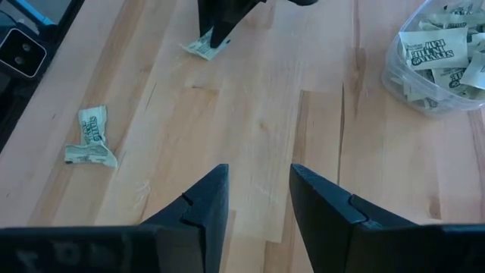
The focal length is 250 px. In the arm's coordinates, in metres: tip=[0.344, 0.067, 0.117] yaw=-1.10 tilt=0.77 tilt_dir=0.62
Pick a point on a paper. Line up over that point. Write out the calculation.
Paper: at (199, 48)
Going straight down, the gripper lands at: (273, 210)
Error right in the picture ≈ -0.078 m
Error up in the picture ≈ 0.189 m
Picture right, in the arm's axes = (cos(yaw), sin(yaw)) = (cos(-1.10), sin(-1.10)) = (0.454, -0.891)
Picture up, in the arm's axes = (-sin(yaw), cos(yaw)) = (0.891, 0.454)
Move = error right × picture right + error up × picture up = -0.078 × (0.454, -0.891) + 0.189 × (0.891, 0.454) = (0.133, 0.155) m
Target = tip + move = (0.344, 0.067) + (0.133, 0.155) = (0.477, 0.222) m
Distance to move = √(0.133² + 0.155²) = 0.204 m
Lined up to begin with (within 0.02 m)? 0.204 ≥ 0.02, so no
